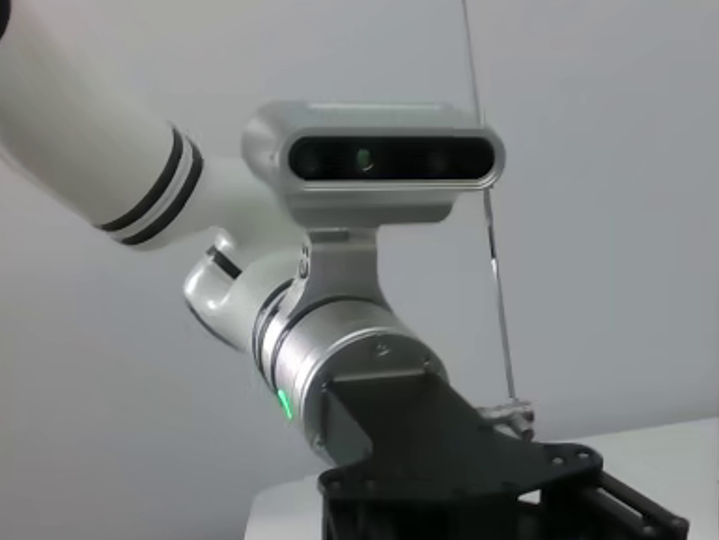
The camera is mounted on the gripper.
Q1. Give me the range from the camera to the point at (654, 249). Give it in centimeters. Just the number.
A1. 82.1

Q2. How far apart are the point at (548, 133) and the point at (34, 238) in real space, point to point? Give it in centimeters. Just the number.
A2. 37.2

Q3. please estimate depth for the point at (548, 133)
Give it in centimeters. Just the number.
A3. 81.2

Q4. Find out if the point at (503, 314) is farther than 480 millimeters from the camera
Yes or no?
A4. yes

